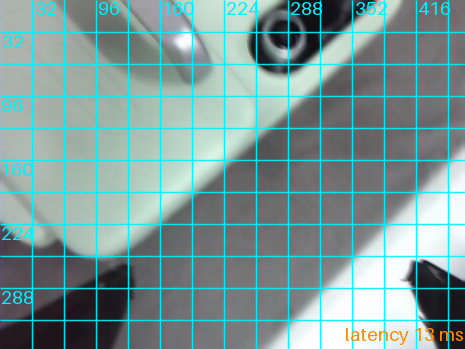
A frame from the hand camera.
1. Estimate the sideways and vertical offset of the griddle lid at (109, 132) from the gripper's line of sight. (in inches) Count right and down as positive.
-4.4, -0.5
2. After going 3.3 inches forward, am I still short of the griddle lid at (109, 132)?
Yes.
